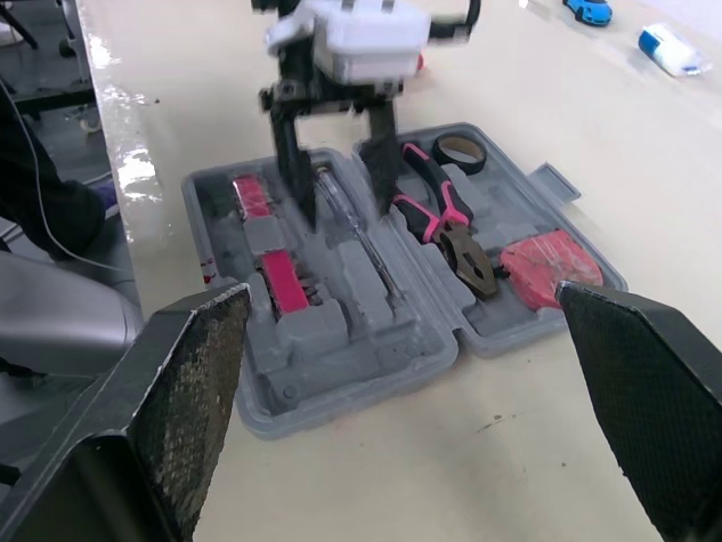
Relative to the point at column 128, row 137, how far back does the point at column 675, row 78 sit? Tell me briefly.
The gap is 169 millimeters.
How much more remote from the camera is the point at column 432, row 216 than the point at column 375, row 379? Tell me briefly.
It's 68 millimeters farther away.
If I'm looking through this camera, how far away is the point at column 195, row 444? Tell me briefly.
Close to 69 millimeters.
Tell me if the point at column 171, row 339 is nearer to the camera than 130 millimeters.
Yes
